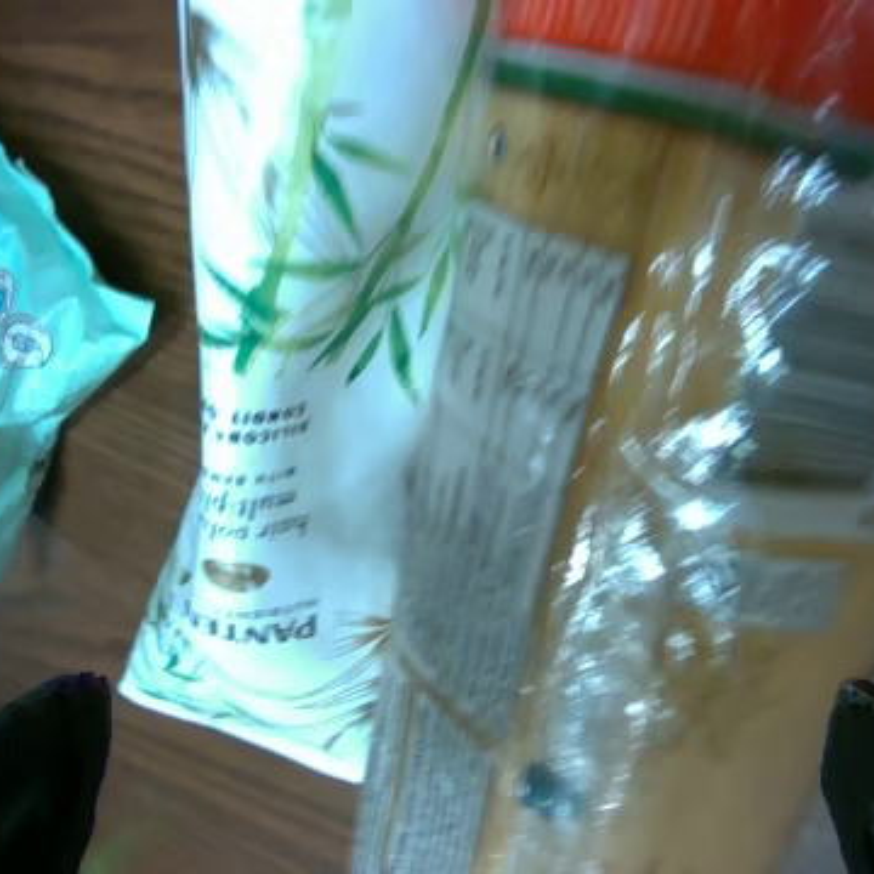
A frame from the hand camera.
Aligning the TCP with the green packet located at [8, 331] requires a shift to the left.
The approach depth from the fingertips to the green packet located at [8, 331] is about 10.6 cm.
